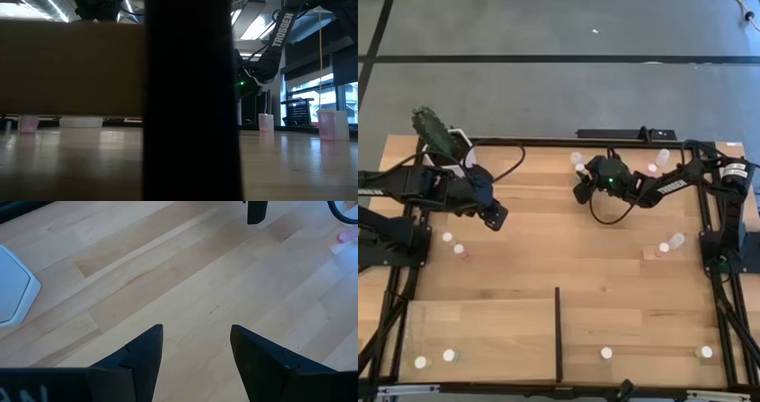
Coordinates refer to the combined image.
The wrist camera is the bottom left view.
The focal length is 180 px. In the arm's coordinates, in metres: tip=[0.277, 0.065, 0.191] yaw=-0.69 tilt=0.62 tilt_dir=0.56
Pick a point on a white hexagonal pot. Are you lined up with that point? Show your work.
White hexagonal pot: pixel (12, 285)
Where the gripper would land if lowered straight down: (160, 342)
Offset right in the image ≈ -0.208 m
Offset up in the image ≈ 0.075 m
Image right, in the arm's axes = (cos(yaw), sin(yaw)) = (cos(-0.69), sin(-0.69)) = (0.771, -0.637)
Image up, in the arm's axes = (-sin(yaw), cos(yaw)) = (0.637, 0.771)
Move = offset right · image right + offset up · image up = -0.208 · (0.771, -0.637) + 0.075 · (0.637, 0.771) = (-0.113, 0.190) m
Goal = tip + move = (0.277, 0.065) + (-0.113, 0.190) = (0.164, 0.255) m
Length of the move = √((-0.113)² + 0.190²) = 0.221 m
Lined up (within 0.02 m)? 0.221 ≥ 0.02, so no
